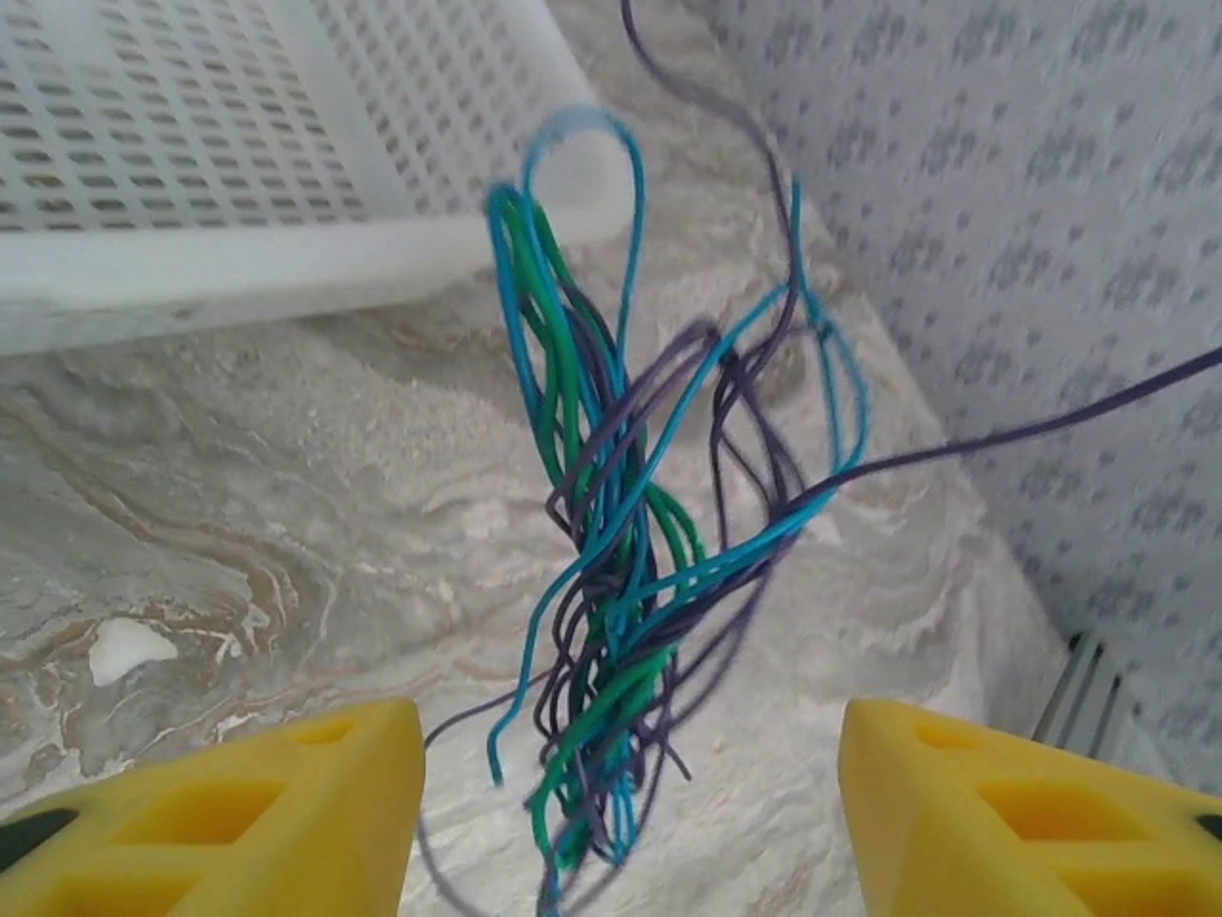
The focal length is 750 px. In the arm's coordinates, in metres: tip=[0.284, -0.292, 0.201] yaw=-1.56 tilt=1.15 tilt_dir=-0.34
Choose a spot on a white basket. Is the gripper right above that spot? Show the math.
White basket: pixel (218, 161)
Where the gripper would land: (248, 857)
Error right in the image ~ -0.080 m
Error up in the image ~ 0.234 m
Image right, in the arm's axes = (cos(yaw), sin(yaw)) = (cos(-1.56), sin(-1.56)) = (0.011, -1.000)
Image up, in the arm's axes = (-sin(yaw), cos(yaw)) = (1.000, 0.011)
Move = error right * image right + error up * image up = -0.080 * (0.011, -1.000) + 0.234 * (1.000, 0.011) = (0.233, 0.083) m
Goal = tip + move = (0.284, -0.292) + (0.233, 0.083) = (0.517, -0.209) m
Distance to move = sqrt(0.233**2 + 0.083**2) = 0.247 m
Lined up (within 0.02 m)? 0.247 >= 0.02, so no
